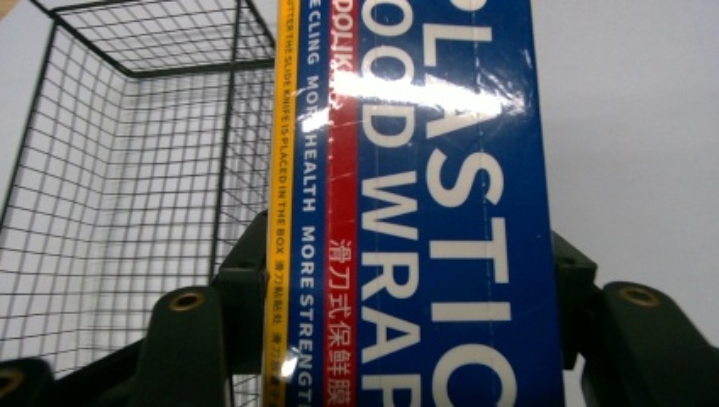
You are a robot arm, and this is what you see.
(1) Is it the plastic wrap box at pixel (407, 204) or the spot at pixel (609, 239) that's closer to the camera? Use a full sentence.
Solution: Looking at the plastic wrap box at pixel (407, 204) and the spot at pixel (609, 239), what sits nearer the lens is the plastic wrap box at pixel (407, 204).
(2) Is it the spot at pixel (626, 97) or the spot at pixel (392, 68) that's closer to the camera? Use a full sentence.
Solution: Looking at the spot at pixel (626, 97) and the spot at pixel (392, 68), what sits nearer the lens is the spot at pixel (392, 68).
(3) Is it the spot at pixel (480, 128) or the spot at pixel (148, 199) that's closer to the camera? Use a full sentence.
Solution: Looking at the spot at pixel (480, 128) and the spot at pixel (148, 199), what sits nearer the lens is the spot at pixel (480, 128).
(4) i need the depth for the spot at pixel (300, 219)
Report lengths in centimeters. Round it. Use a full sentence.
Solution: In camera coordinates, the spot at pixel (300, 219) has a depth of 6 cm.
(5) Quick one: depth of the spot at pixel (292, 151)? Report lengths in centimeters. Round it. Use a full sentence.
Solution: The spot at pixel (292, 151) appears at a camera distance of 6 cm.
